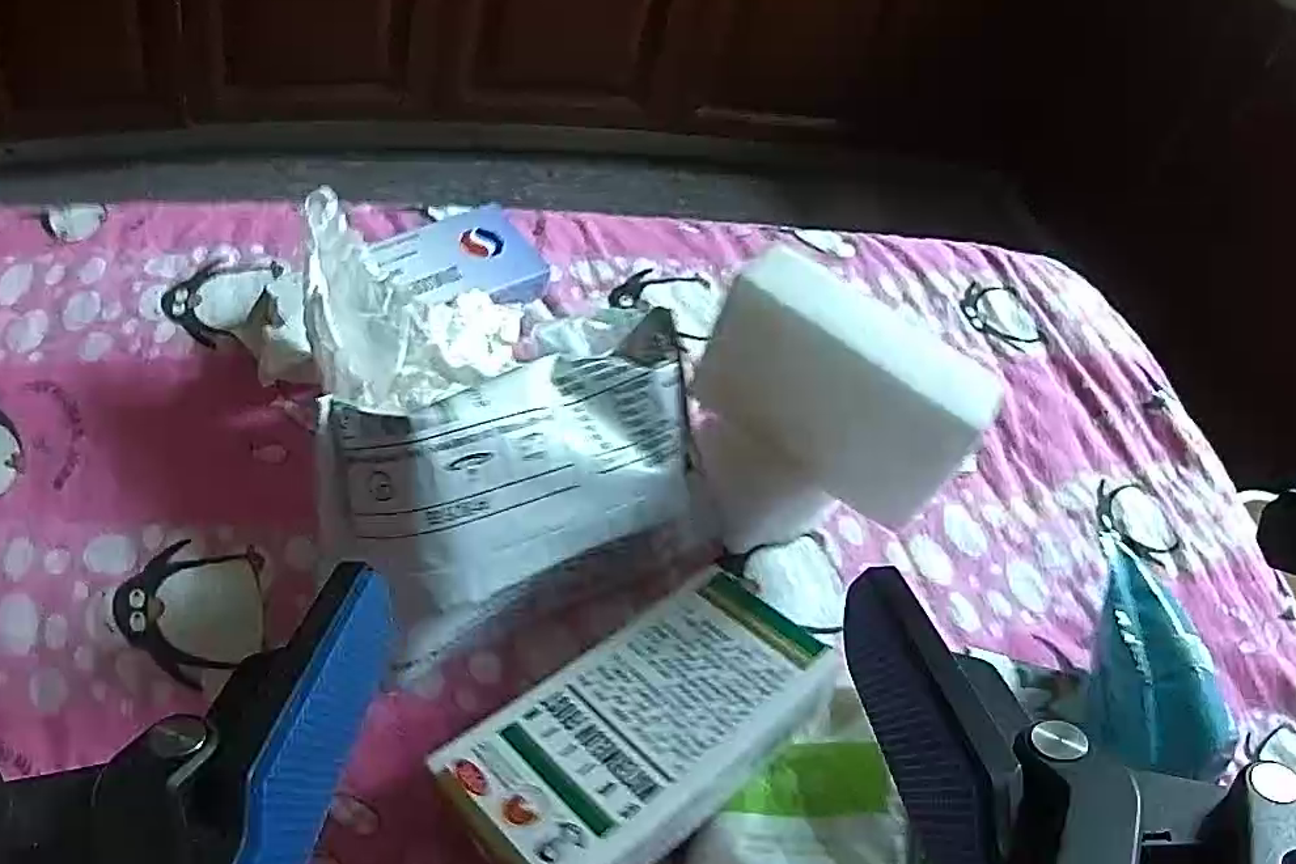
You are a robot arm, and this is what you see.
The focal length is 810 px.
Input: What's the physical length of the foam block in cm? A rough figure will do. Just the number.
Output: 8
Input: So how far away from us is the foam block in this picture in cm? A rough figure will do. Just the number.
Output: 23
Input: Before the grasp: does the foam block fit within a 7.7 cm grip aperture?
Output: yes
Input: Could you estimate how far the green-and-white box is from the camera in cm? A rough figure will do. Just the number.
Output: 18
